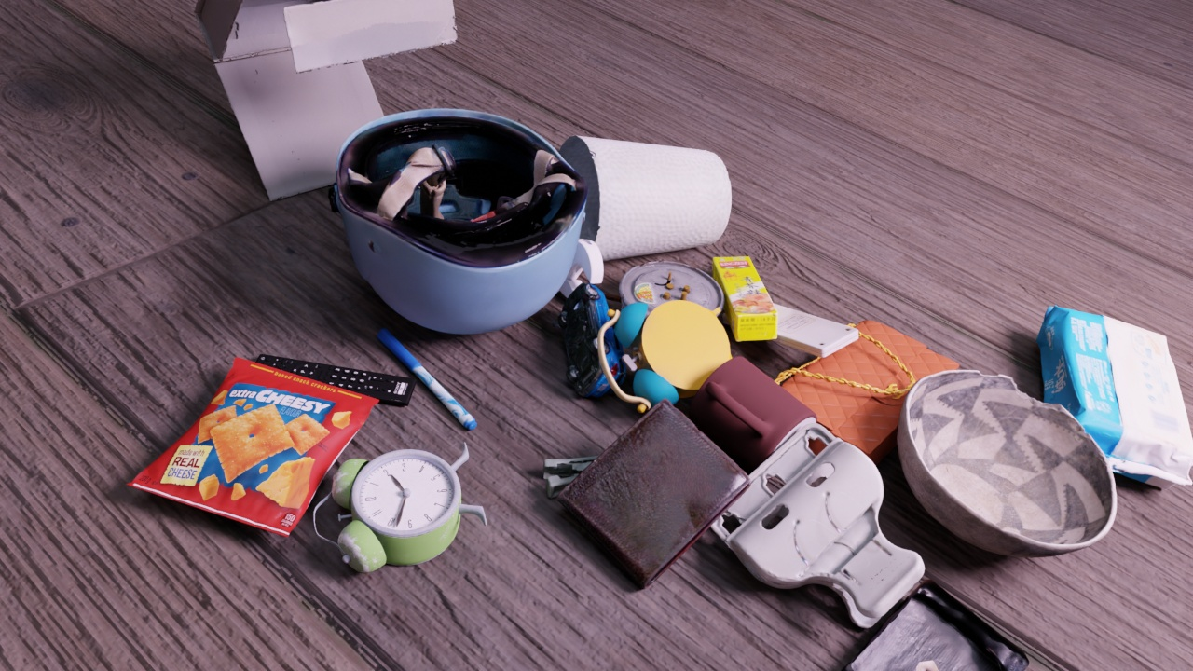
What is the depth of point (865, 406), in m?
0.769
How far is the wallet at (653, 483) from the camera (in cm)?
66.7
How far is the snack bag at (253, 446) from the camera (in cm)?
67.1
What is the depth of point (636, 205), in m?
0.857
